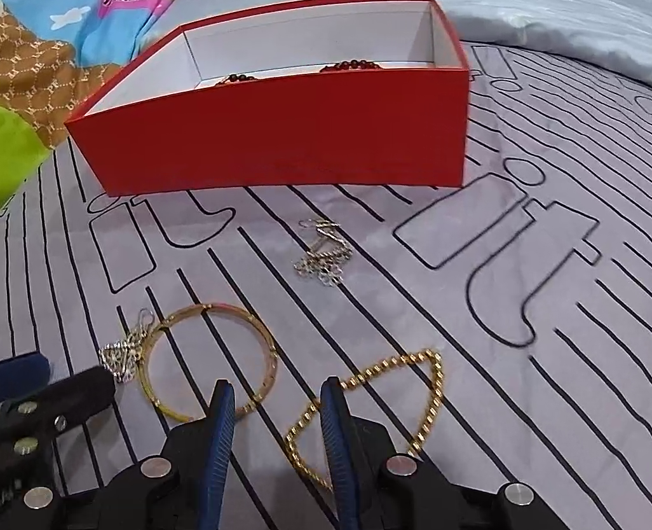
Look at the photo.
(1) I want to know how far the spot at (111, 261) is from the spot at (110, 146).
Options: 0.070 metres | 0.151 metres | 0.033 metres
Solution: 0.070 metres
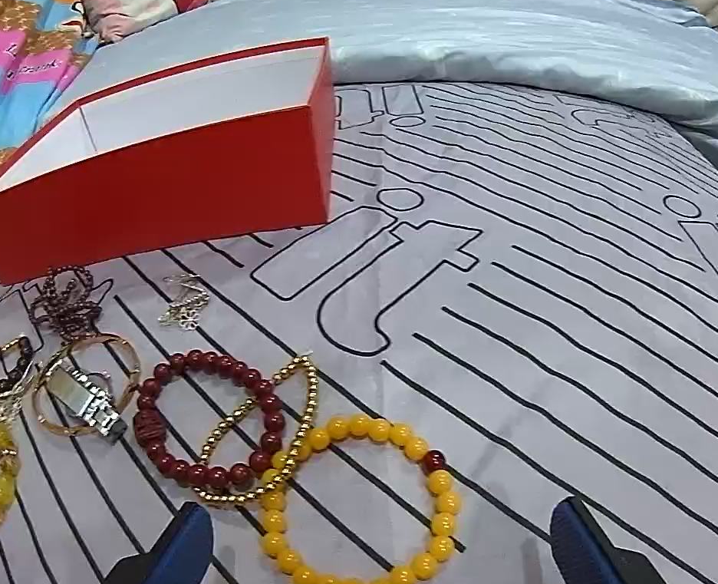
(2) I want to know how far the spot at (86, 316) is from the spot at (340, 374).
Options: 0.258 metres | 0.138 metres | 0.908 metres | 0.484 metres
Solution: 0.138 metres
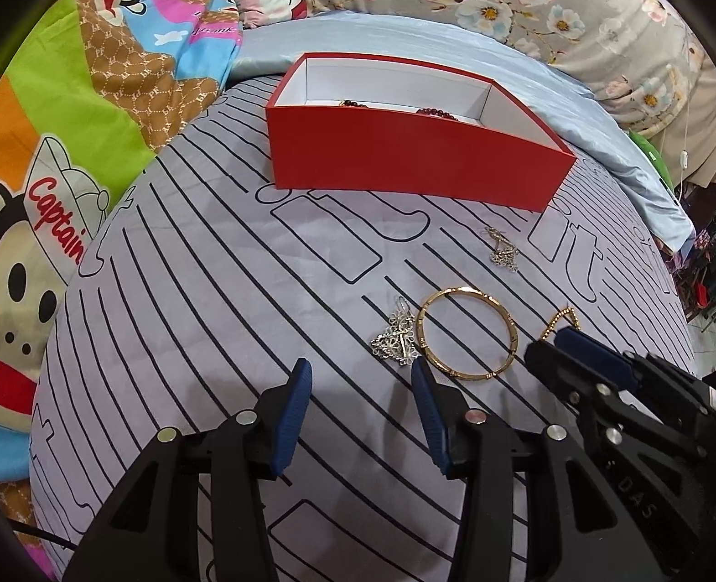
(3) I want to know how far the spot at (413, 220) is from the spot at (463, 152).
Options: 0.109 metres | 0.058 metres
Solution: 0.058 metres
